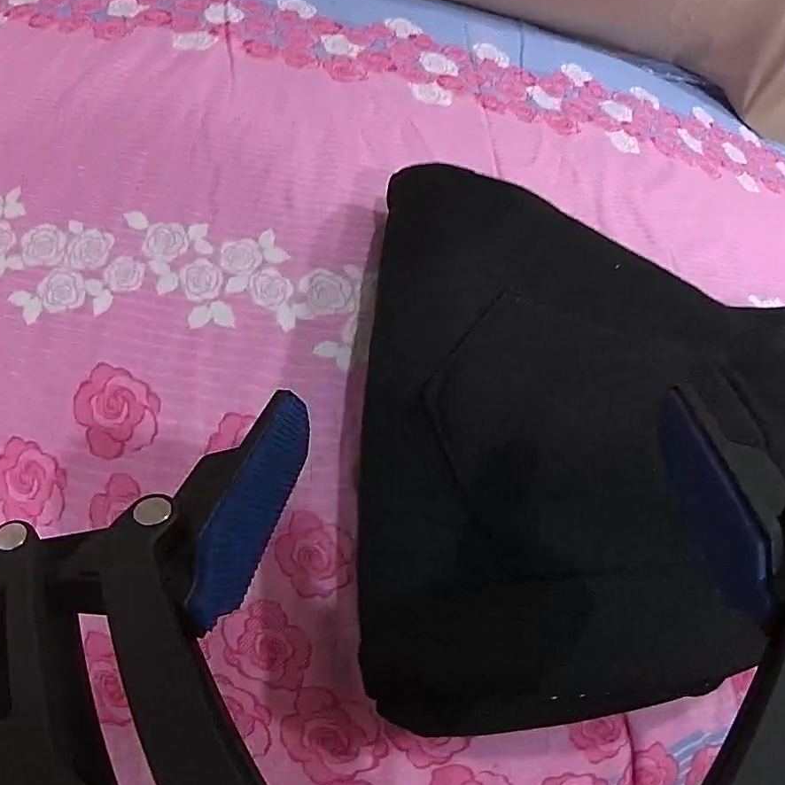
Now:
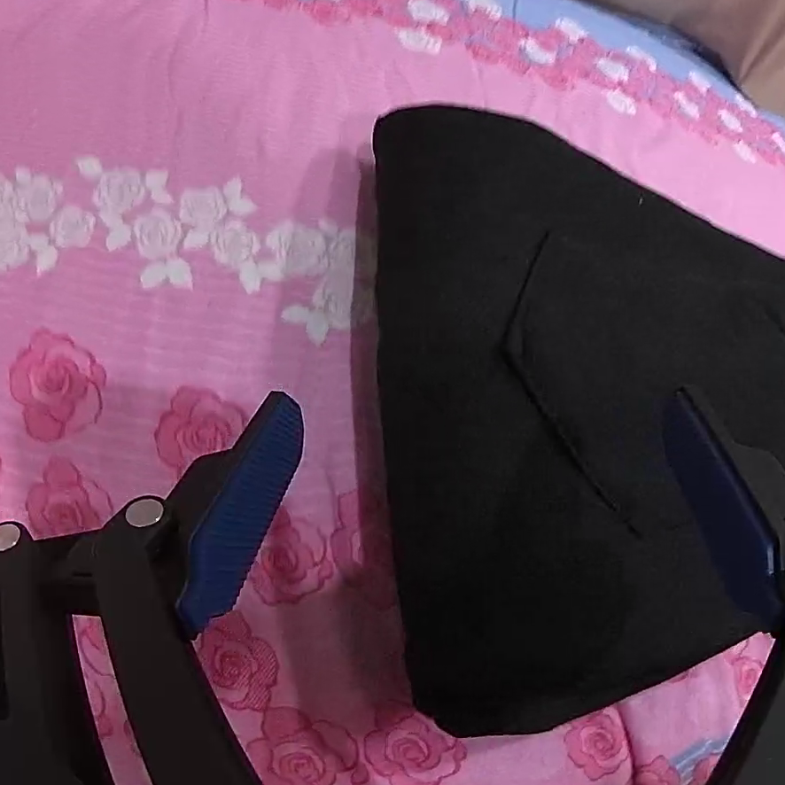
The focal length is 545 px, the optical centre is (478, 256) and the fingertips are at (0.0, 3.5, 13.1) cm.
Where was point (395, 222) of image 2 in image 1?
[395, 271]
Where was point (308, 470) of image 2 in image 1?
[339, 483]
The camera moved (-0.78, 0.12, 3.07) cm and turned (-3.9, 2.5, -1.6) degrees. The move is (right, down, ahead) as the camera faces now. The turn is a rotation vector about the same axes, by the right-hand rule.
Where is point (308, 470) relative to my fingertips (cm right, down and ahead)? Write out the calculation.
Same point in image 1: (339, 483)
Lens distortion: too large to triangulate
Estimated depth ≈ 17.5 cm
Right of the camera ≈ -6.0 cm
Down from the camera ≈ 7.5 cm
From the fingertips = (right, down, depth) - fingertips = (-6.0, 7.5, 17.5) - (0.0, 3.5, 13.1) = (-6.0, 4.0, 4.4) cm
Would the fingertips close on that exact spot? no
